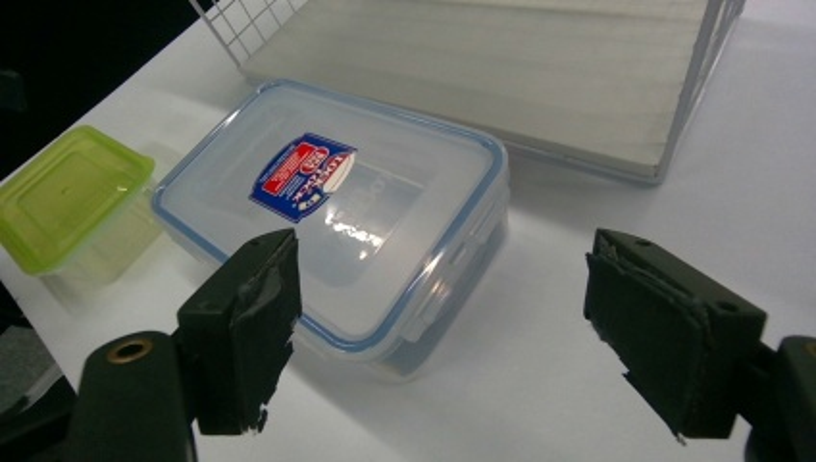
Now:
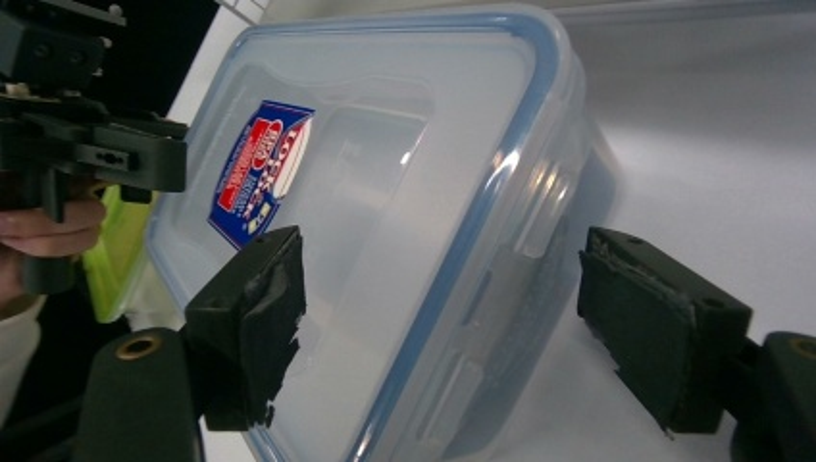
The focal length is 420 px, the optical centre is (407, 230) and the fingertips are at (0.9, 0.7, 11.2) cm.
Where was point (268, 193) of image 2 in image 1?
[318, 188]
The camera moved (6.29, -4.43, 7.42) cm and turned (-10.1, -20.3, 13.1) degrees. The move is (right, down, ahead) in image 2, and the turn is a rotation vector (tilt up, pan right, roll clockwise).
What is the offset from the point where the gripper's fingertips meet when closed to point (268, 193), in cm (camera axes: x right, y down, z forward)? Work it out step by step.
Same point in image 1: (318, 188)
Lens distortion: small
With the camera's turn undone = (318, 188) rotated by (10.1, 20.3, -13.1) degrees = (451, 117)
Parallax in x = 451 - 268 = 183 px
Pixels from centre = 451 - 407 = 44 px
Depth = (focal length × move right - pixels from centre × move ahead) / parallax = (420 × 6.29 - 44 × 7.42) / 183 = (2641.8 - 326.48) / 183 = 2315.32 / 183 = 12.7 cm
Right of the camera = (x - centre x) × depth / focal length = (268 - 407) × 12.7 / 420 = -4.2 cm
Down from the camera = (y - centre y) × depth / focal length = (193 - 230) × 12.7 / 420 = -1.1 cm
Offset = (right, down, depth) - fingertips = (-4.2, -1.1, 12.7) - (0.9, 0.7, 11.2) = (-5.1, -1.8, 1.5) cm
Between the fingers? no
